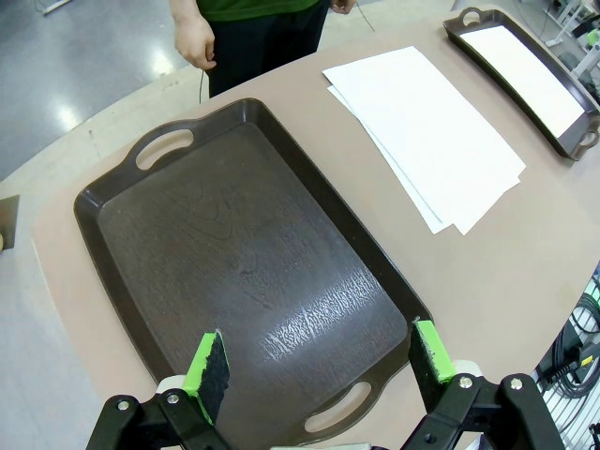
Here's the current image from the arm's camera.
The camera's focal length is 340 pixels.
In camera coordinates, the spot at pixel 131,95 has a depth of 150.3cm.
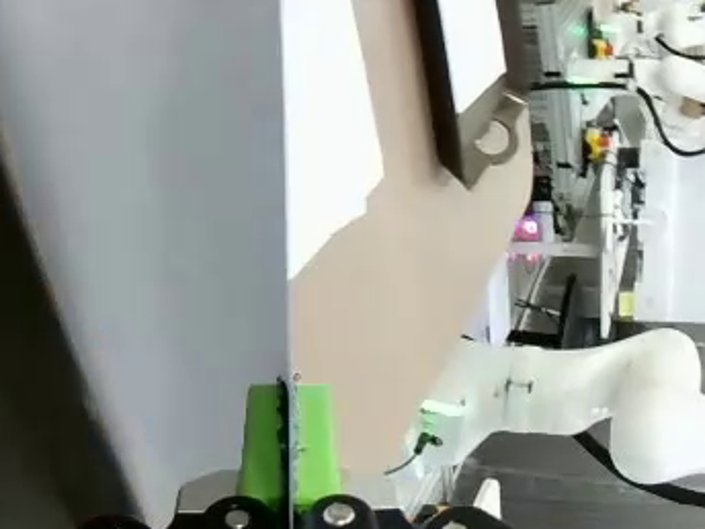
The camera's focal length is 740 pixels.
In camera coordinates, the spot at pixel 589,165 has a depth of 243.3cm.
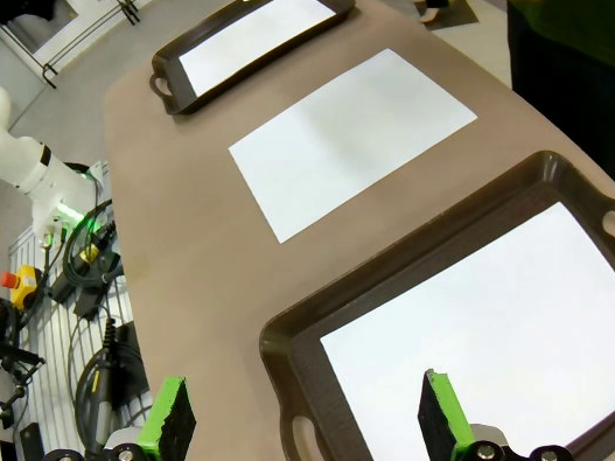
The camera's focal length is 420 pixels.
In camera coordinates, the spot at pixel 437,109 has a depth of 52.6cm.
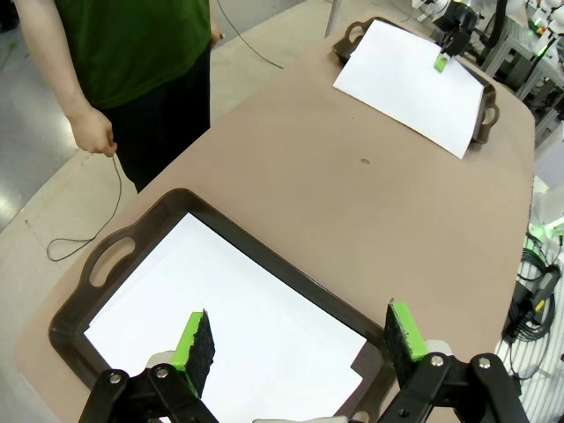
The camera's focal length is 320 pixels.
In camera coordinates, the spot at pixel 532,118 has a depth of 69.3cm.
